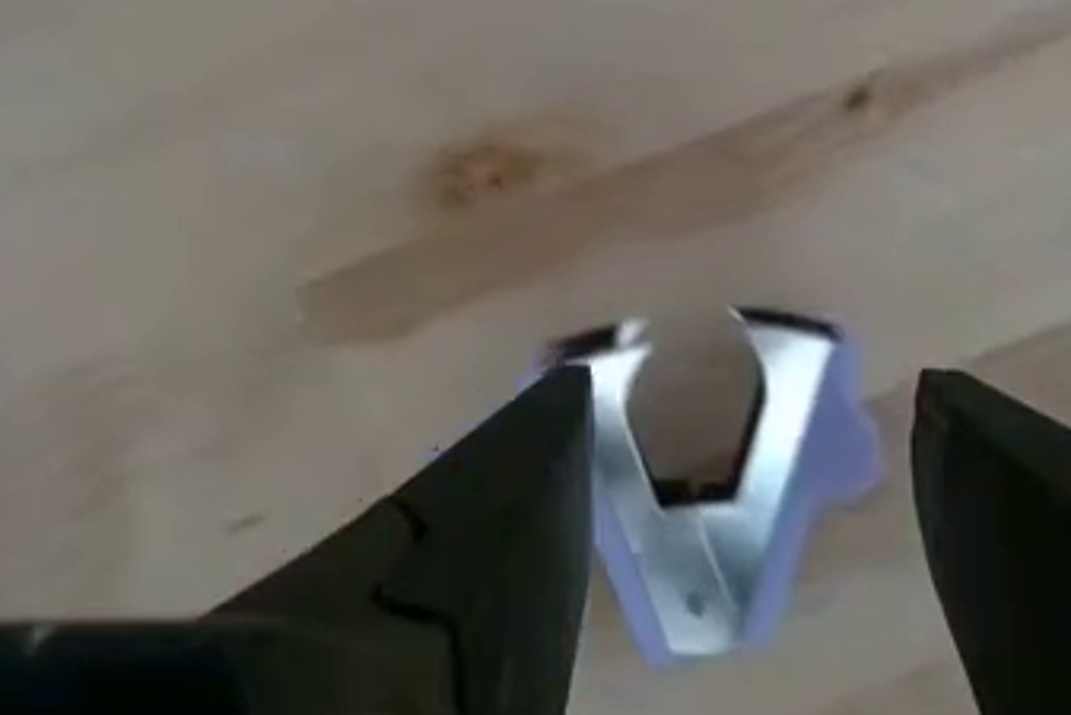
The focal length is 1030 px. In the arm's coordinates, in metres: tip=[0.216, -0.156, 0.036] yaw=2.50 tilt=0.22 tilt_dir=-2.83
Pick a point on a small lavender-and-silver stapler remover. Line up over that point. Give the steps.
Small lavender-and-silver stapler remover: pixel (703, 471)
Going straight down, the gripper lands at: (682, 299)
Offset right in the image ≈ 0.003 m
Offset up in the image ≈ -0.028 m
Image right, in the arm's axes = (cos(yaw), sin(yaw)) = (cos(2.50), sin(2.50)) = (-0.801, 0.598)
Image up, in the arm's axes = (-sin(yaw), cos(yaw)) = (-0.598, -0.801)
Move = offset right × image right + offset up × image up = 0.003 × (-0.801, 0.598) + (-0.028) × (-0.598, -0.801) = (0.014, 0.024) m
Goal = tip + move = (0.216, -0.156) + (0.014, 0.024) = (0.230, -0.132) m
Distance to move = √(0.014² + 0.024²) = 0.028 m
Lined up before the move (within 0.02 m)? 0.028 ≥ 0.02, so no
